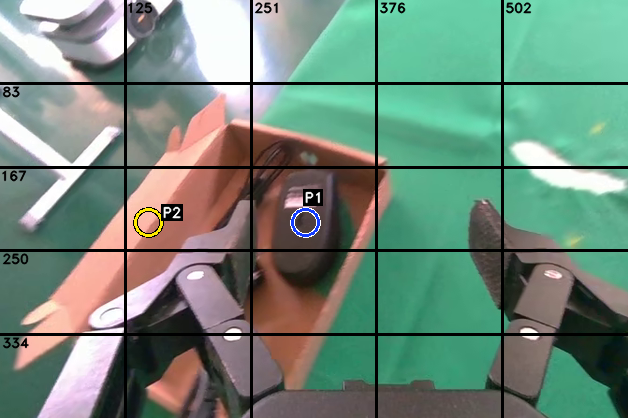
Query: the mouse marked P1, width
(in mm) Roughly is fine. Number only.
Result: 56
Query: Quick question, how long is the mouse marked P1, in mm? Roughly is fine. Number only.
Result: 103
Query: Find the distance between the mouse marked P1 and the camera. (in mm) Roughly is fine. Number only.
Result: 340
